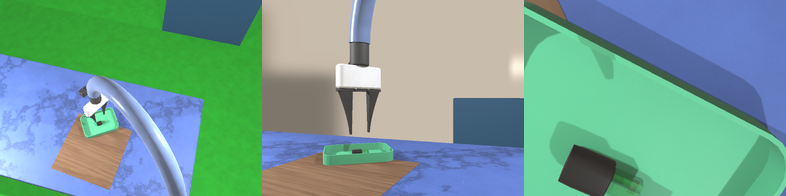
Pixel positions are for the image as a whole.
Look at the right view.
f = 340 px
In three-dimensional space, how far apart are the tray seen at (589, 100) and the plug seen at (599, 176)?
3.4 centimetres
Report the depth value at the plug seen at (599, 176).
About 14.7 centimetres from the camera.
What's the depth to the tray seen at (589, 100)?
That's 15.3 centimetres.
